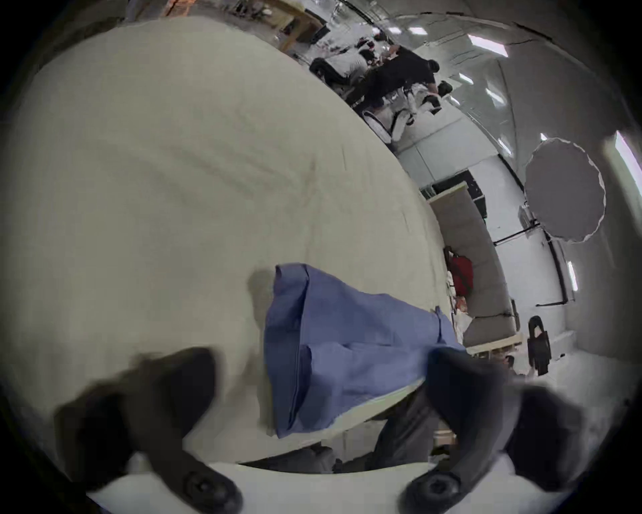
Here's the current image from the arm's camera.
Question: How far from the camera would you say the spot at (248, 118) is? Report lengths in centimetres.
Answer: 21.2 centimetres.

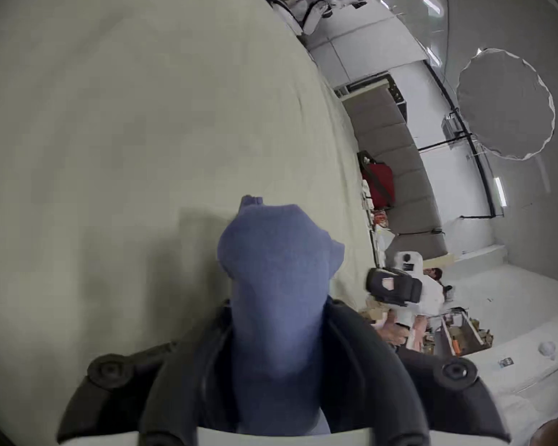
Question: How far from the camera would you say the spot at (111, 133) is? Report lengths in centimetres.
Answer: 9.2 centimetres.

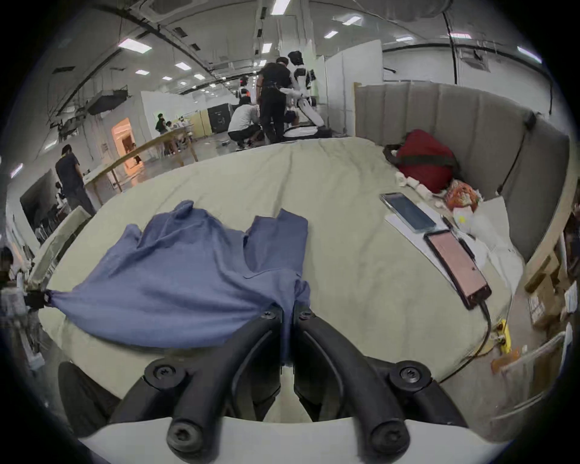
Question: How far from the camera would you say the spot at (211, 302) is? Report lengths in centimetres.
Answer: 18.3 centimetres.

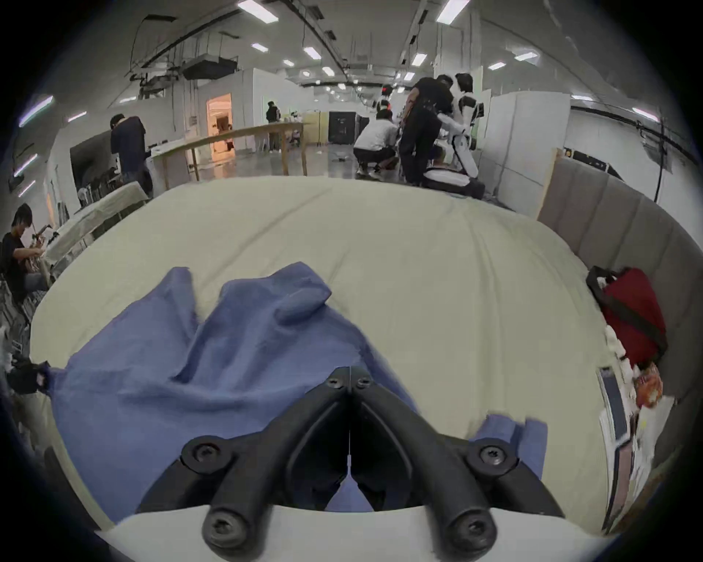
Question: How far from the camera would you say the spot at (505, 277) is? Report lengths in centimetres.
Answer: 32.1 centimetres.

